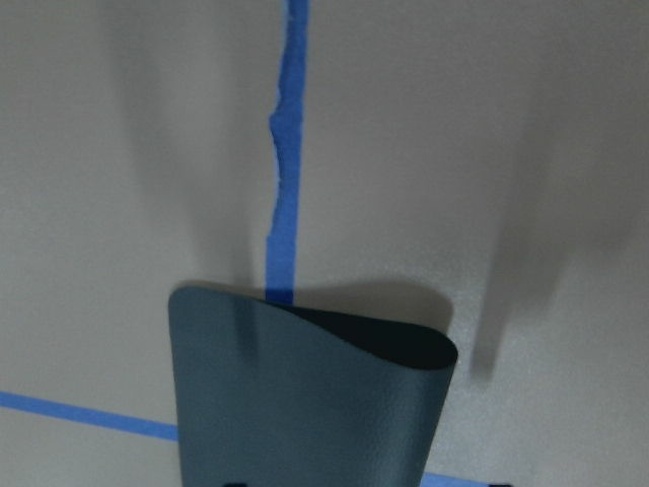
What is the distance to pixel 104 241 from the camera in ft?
0.54

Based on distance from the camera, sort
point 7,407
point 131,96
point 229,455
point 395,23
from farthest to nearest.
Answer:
point 7,407, point 229,455, point 131,96, point 395,23

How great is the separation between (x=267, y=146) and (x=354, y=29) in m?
0.04

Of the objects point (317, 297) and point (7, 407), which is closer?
point (317, 297)

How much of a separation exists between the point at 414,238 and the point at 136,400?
140mm

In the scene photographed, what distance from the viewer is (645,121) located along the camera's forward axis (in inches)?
4.71

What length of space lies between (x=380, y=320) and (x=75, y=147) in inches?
4.53

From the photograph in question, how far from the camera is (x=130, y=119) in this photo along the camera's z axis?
0.14 metres

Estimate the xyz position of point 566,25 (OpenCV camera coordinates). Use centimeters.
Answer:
(5.9, -5.2, 11.3)

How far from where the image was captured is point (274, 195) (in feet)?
0.48

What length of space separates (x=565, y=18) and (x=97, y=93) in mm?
130

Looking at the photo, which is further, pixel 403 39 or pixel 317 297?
pixel 317 297

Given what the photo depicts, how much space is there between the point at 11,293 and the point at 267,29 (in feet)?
0.48

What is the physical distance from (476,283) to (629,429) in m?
0.08

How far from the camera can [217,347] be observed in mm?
173

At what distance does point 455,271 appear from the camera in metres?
0.15

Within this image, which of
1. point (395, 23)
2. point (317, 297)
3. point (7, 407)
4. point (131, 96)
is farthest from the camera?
point (7, 407)

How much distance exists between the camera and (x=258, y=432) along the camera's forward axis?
0.601 feet

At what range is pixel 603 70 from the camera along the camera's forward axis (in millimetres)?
116

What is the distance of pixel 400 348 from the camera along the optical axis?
0.497 ft

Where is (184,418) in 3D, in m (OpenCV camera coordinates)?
(-0.059, 0.074, 0.196)

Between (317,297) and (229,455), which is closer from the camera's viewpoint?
(317,297)

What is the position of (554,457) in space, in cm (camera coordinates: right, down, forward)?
(8.7, 8.2, 17.7)
